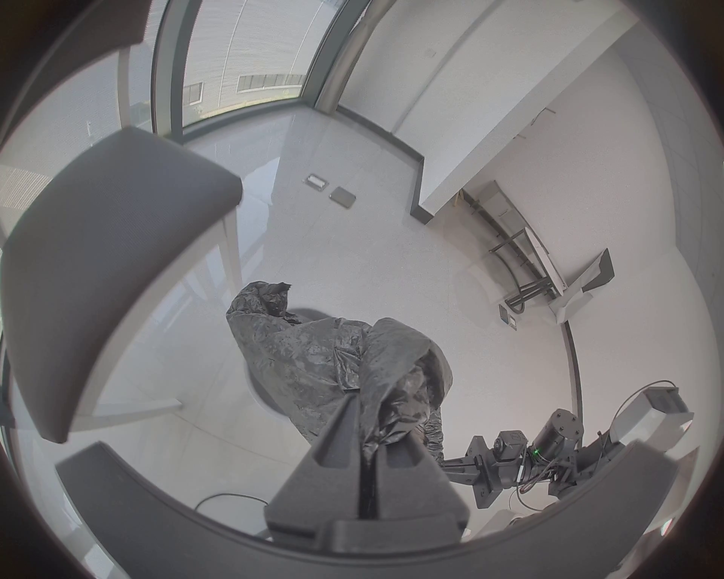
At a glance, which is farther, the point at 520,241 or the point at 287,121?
the point at 520,241

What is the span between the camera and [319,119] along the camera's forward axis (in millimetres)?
1367

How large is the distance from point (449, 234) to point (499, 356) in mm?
953

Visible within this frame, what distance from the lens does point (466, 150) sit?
87.8cm

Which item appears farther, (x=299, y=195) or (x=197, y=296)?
(x=299, y=195)

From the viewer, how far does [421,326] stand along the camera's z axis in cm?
84.9

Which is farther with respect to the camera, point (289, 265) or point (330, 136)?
point (330, 136)

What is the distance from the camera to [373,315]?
752 mm

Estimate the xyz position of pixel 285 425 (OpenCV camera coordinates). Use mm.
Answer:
(-212, 373, 452)

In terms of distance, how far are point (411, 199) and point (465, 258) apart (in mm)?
603

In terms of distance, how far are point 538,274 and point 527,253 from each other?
0.485 m

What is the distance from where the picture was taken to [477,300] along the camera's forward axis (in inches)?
46.61

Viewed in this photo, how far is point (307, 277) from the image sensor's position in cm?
68.6

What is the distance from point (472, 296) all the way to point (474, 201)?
1556 millimetres

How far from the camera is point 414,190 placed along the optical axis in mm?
1470

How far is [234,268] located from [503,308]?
5.700 ft

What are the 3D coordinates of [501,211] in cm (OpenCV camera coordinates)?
(153.9, -87.1, 177.3)

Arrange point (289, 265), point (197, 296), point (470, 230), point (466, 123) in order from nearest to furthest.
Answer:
point (197, 296), point (289, 265), point (466, 123), point (470, 230)

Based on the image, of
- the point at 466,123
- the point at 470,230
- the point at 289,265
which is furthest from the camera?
the point at 470,230

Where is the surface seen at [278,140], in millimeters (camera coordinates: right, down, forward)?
(-519, -933, 968)

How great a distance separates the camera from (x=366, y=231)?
94.4cm

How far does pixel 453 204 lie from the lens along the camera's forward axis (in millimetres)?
1784

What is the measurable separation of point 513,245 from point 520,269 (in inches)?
13.26
